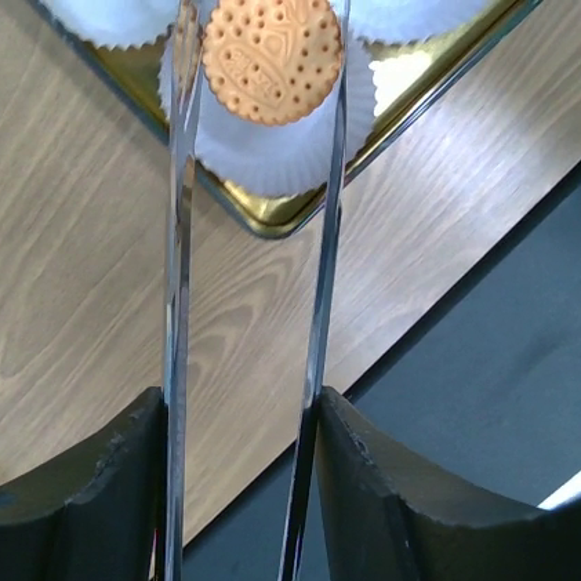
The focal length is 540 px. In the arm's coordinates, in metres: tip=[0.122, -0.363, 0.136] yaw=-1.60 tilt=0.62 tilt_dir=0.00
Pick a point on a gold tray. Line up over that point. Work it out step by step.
Gold tray: at (411, 72)
Where the gripper would land: (247, 306)
Offset right in the image ≈ 0.069 m
Offset up in the image ≈ 0.102 m
Image right, in the arm's axes = (cos(yaw), sin(yaw)) = (cos(-1.60), sin(-1.60)) = (-0.029, -1.000)
Image up, in the arm's axes = (-sin(yaw), cos(yaw)) = (1.000, -0.029)
Move = offset right × image right + offset up × image up = 0.069 × (-0.029, -1.000) + 0.102 × (1.000, -0.029) = (0.100, -0.072) m
New position = tip + move = (0.122, -0.363) + (0.100, -0.072) = (0.222, -0.435) m
Distance to move = √(0.100² + (-0.072)²) = 0.123 m
Lined up to begin with (within 0.02 m)? 0.123 ≥ 0.02, so no
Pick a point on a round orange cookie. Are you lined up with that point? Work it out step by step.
Round orange cookie: at (273, 51)
Where the gripper would land: (247, 306)
Offset right in the image ≈ 0.011 m
Offset up in the image ≈ 0.100 m
Image right, in the arm's axes = (cos(yaw), sin(yaw)) = (cos(-1.60), sin(-1.60)) = (-0.029, -1.000)
Image up, in the arm's axes = (-sin(yaw), cos(yaw)) = (1.000, -0.029)
Move = offset right × image right + offset up × image up = 0.011 × (-0.029, -1.000) + 0.100 × (1.000, -0.029) = (0.100, -0.014) m
New position = tip + move = (0.122, -0.363) + (0.100, -0.014) = (0.222, -0.377) m
Distance to move = √(0.100² + (-0.014)²) = 0.101 m
Lined up (within 0.02 m)? 0.101 ≥ 0.02, so no
